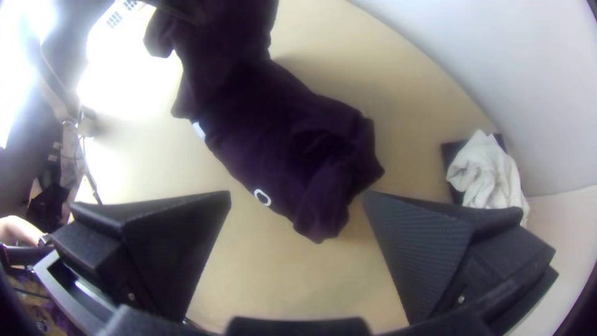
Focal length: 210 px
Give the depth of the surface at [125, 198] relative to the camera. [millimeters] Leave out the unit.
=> 336
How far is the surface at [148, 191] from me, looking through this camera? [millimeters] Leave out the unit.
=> 339
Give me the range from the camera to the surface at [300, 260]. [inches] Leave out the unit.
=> 12.0
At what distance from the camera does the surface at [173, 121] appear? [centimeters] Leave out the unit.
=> 36.7
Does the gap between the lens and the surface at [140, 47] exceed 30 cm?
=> yes
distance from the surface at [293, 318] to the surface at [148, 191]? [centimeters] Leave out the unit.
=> 36.3
